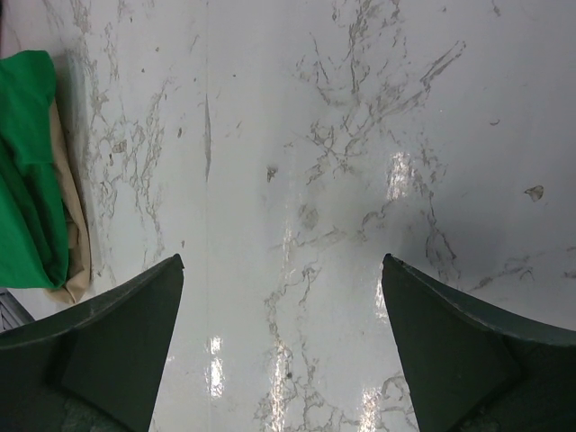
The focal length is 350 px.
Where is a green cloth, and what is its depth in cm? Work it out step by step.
Pixel: (32, 222)
Opposite edges: (34, 51), (34, 286)
Apparent size = 286 - 51 = 235 px
Real size: about 21.8 cm
Distance from the camera = focal length * real size / apparent size = 350 * 21.8 / 235 = 32.5 cm
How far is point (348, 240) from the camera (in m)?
0.17
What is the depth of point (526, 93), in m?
0.12
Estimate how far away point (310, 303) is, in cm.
18.9
